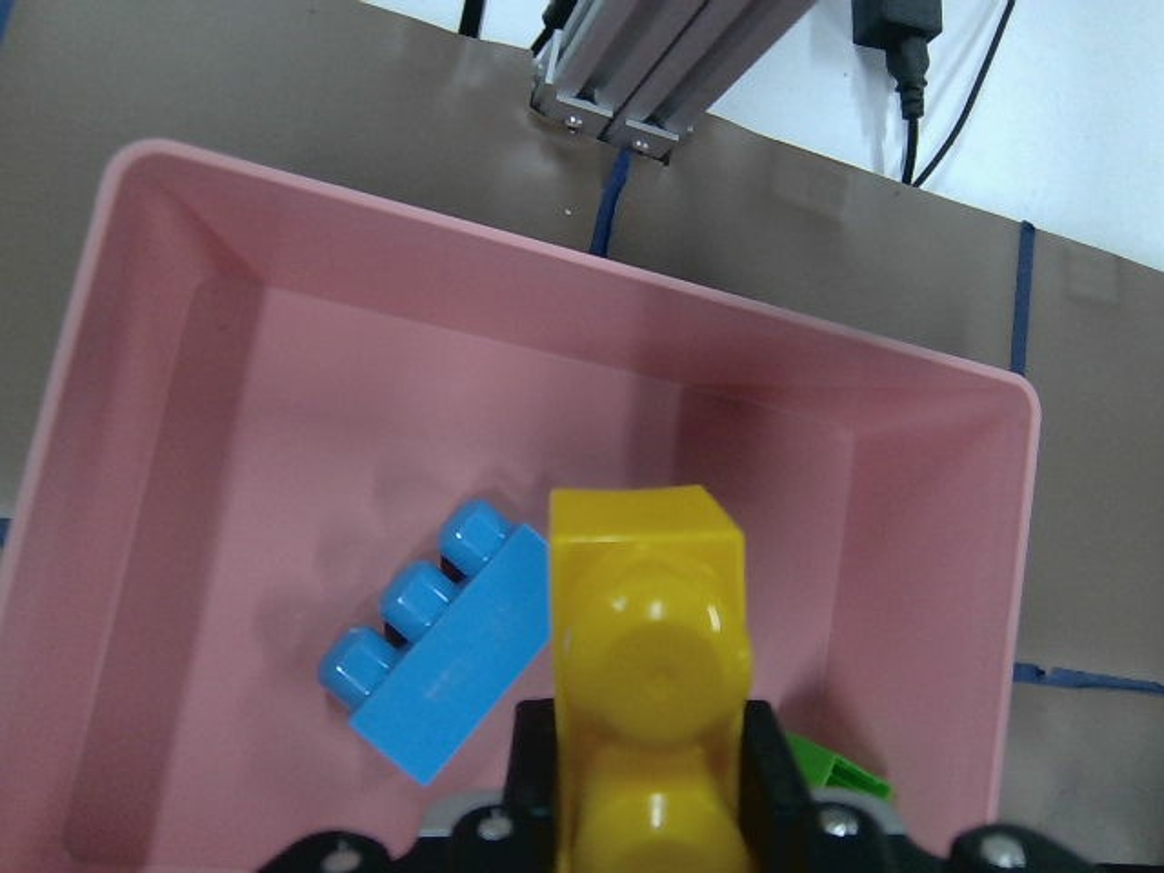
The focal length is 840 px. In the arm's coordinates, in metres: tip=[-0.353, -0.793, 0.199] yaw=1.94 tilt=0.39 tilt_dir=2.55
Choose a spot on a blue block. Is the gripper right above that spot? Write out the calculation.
Blue block: at (475, 632)
Where the gripper would land: (652, 742)
Gap right in the picture ≈ -0.002 m
Gap up in the picture ≈ 0.003 m
Picture right, in the arm's axes = (cos(yaw), sin(yaw)) = (cos(1.94), sin(1.94)) = (-0.361, 0.933)
Picture up, in the arm's axes = (-sin(yaw), cos(yaw)) = (-0.933, -0.361)
Move = gap right × picture right + gap up × picture up = -0.002 × (-0.361, 0.933) + 0.003 × (-0.933, -0.361) = (-0.002, -0.003) m
Target = tip + move = (-0.353, -0.793) + (-0.002, -0.003) = (-0.355, -0.796) m
Distance to move = √((-0.002)² + (-0.003)²) = 0.004 m
Lined up (within 0.02 m)? 0.004 < 0.02, so yes
